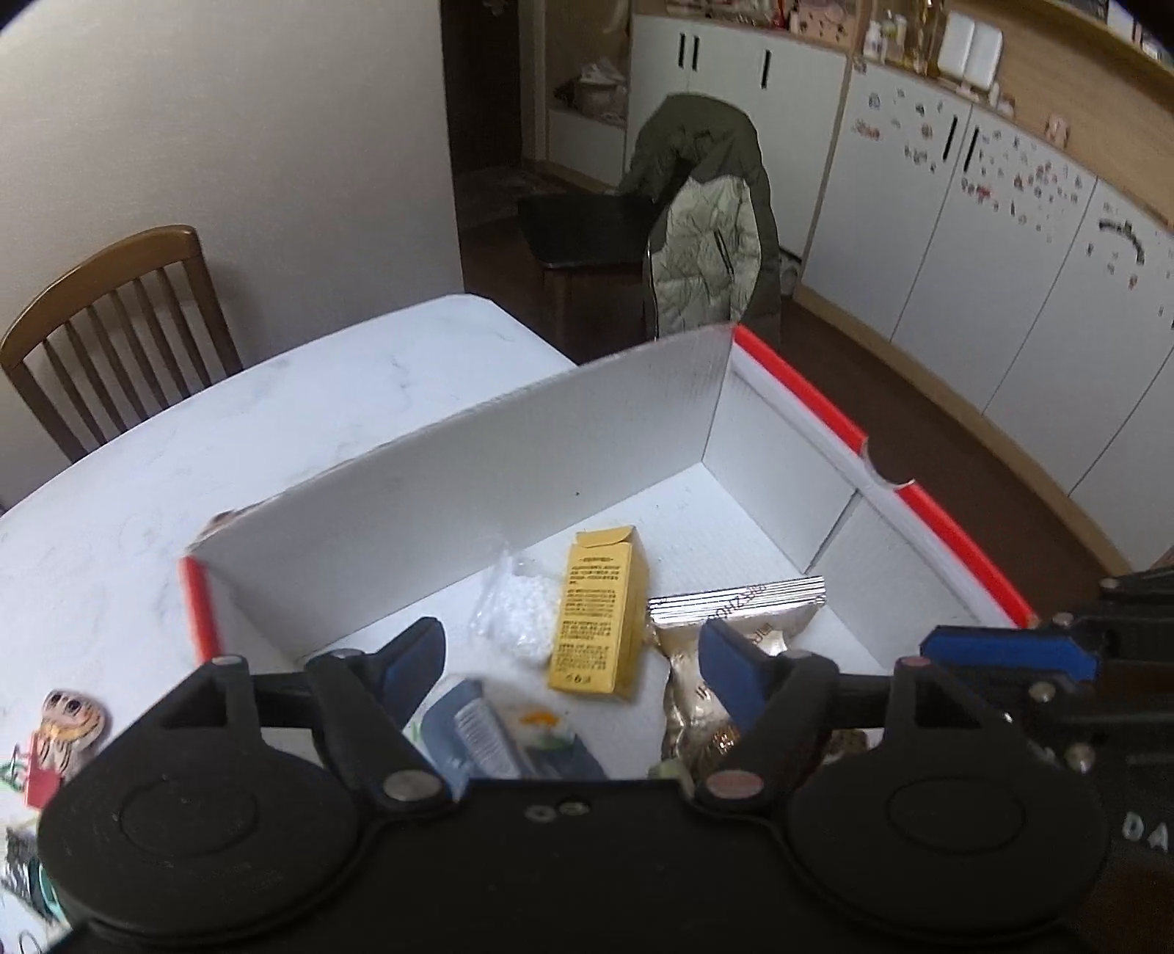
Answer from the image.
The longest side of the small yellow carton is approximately 3.0 inches.
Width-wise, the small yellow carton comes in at 1.6 inches.
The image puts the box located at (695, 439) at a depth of 12.6 inches.
